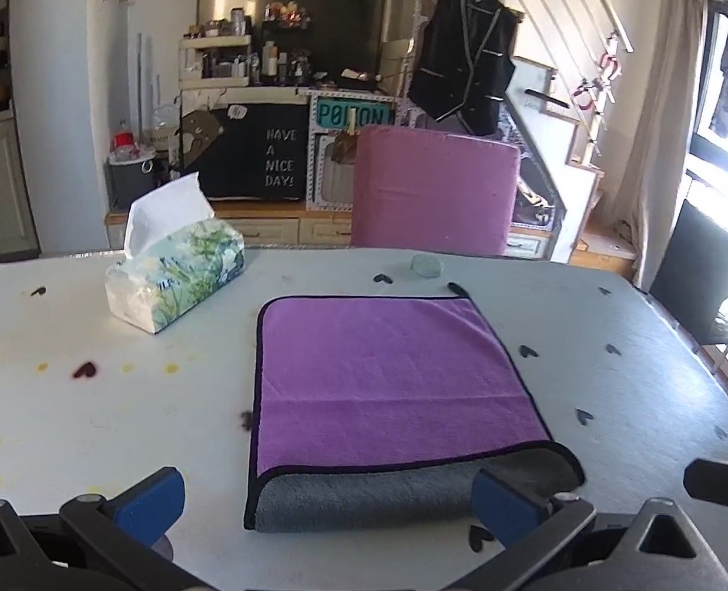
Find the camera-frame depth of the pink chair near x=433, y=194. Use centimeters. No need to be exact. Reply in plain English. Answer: Seen from the camera, the pink chair near x=433, y=194 lies at a depth of 190 cm.
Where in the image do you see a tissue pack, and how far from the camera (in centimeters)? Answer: x=175, y=276, 47 cm
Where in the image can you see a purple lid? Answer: I can't tell, because I don't see any purple lid.
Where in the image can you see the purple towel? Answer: x=383, y=376
